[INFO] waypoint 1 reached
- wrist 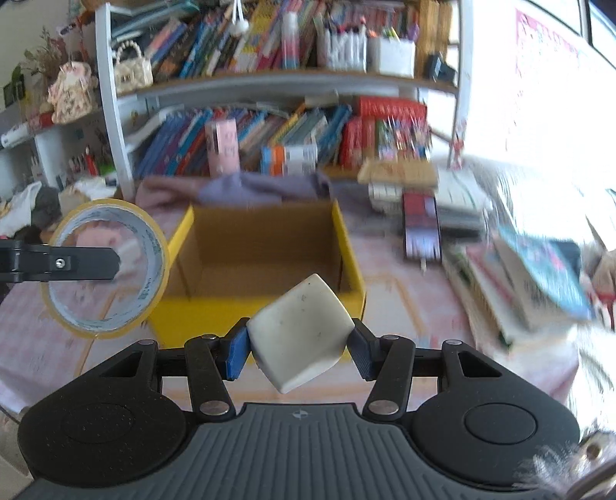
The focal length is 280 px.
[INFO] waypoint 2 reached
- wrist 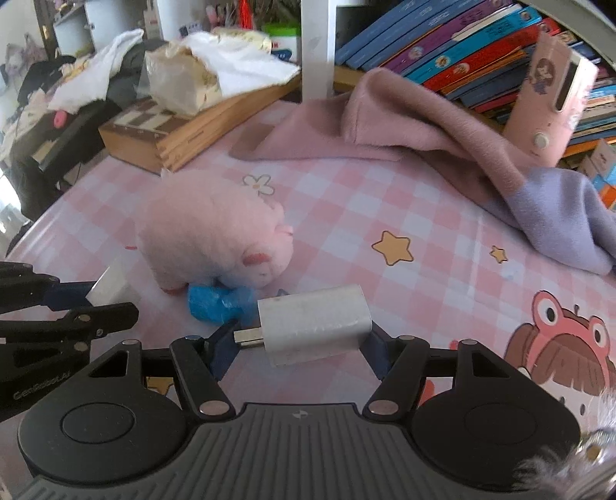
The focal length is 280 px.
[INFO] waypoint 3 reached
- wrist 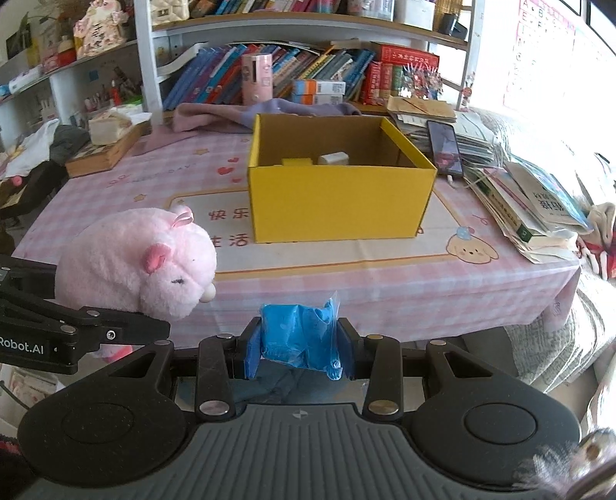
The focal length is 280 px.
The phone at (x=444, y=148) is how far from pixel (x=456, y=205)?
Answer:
6.6 inches
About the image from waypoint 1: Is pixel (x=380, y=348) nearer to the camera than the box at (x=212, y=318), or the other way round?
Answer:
pixel (x=380, y=348)
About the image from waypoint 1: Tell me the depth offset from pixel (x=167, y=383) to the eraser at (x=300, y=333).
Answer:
-7.4 inches
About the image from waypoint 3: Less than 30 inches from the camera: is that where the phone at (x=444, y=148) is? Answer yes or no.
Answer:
yes
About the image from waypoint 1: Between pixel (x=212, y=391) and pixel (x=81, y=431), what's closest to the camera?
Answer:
pixel (x=81, y=431)
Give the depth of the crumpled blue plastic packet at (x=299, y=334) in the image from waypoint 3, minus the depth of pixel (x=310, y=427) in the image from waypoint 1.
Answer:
3.1 inches
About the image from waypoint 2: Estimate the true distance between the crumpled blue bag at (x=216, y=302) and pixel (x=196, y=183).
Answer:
2.9 inches
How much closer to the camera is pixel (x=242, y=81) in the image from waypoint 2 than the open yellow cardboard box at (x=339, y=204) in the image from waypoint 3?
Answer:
6.0 inches
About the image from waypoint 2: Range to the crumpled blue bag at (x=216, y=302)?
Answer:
6.6 inches
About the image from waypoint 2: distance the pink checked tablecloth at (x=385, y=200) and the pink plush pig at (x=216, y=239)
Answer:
6.5 inches
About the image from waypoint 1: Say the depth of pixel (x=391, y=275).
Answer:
18.9 inches
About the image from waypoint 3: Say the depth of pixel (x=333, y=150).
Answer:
20.3 inches
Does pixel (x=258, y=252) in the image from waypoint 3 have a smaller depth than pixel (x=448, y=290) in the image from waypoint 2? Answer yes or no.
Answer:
no
